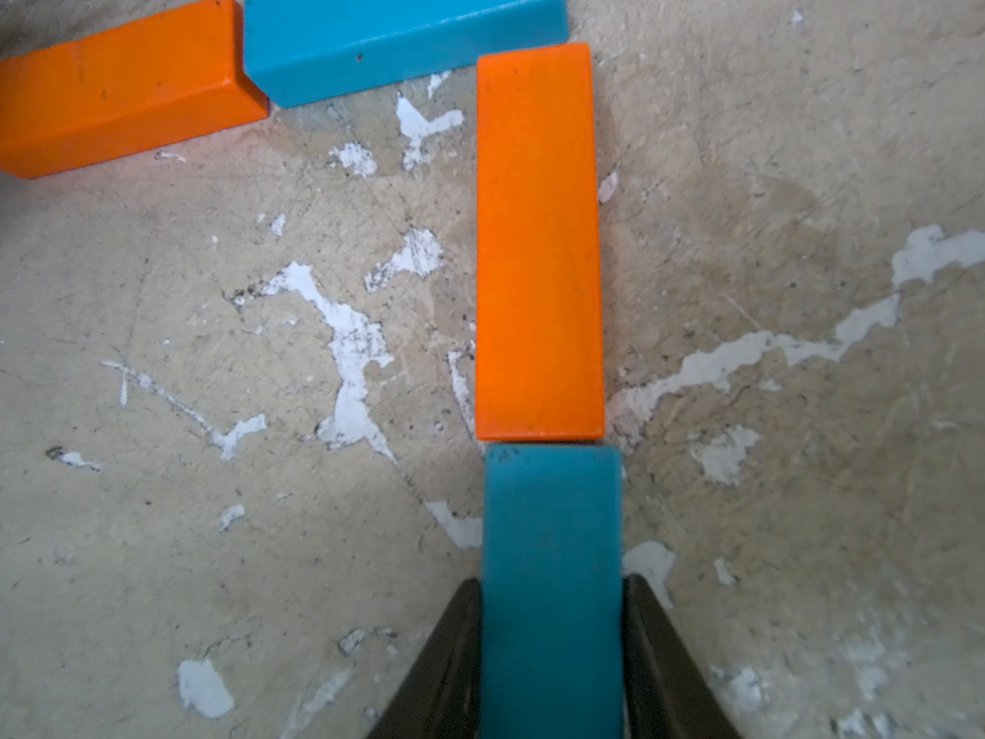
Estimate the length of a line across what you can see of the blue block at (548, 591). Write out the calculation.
Real size ≈ 2.8 cm
Endpoints: (482, 591), (621, 593)
Apparent size = √((621 - 482)² + (593 - 591)²) = 139 px
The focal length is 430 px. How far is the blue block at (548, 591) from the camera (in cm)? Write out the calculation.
Distance = focal length × real size / apparent size = 430 × 2.8 / 139 = 8.7 cm
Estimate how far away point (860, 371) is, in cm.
9.9
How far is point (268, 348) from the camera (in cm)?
12.0
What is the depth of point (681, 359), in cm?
10.5
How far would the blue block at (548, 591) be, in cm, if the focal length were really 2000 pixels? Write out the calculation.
Distance = focal length × real size / apparent size = 2000 × 2.8 / 139 = 40.3 cm
